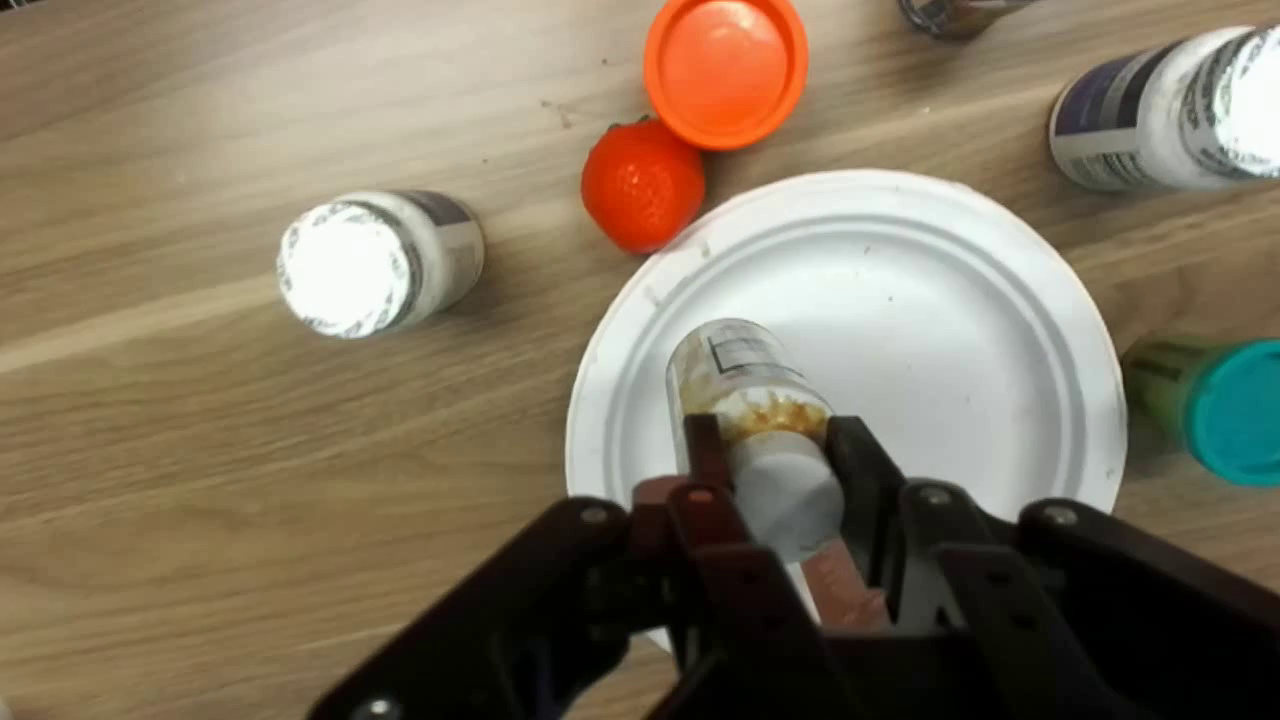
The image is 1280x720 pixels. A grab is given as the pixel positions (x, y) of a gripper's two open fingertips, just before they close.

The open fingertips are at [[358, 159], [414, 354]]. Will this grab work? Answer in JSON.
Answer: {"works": true}

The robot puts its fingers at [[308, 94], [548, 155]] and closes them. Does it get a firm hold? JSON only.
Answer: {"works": false, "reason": "misses"}

